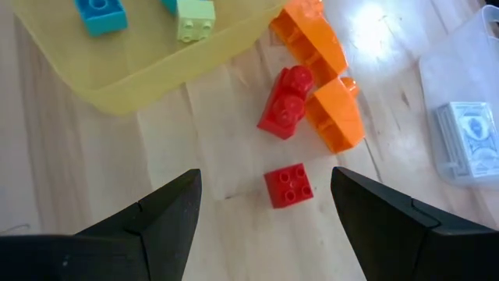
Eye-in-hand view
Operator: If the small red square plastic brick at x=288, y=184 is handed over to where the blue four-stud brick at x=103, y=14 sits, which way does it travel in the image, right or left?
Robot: Left.
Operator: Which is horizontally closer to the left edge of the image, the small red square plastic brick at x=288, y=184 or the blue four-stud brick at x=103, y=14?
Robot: The blue four-stud brick.
